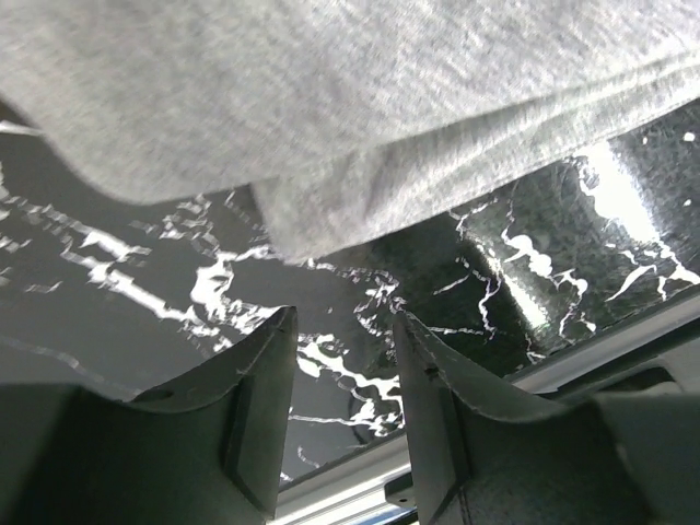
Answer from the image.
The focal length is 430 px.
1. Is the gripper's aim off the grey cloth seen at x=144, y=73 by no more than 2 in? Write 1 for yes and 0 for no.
0
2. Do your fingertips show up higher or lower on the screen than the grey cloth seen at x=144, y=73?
lower
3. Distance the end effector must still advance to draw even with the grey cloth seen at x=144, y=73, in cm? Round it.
about 3 cm
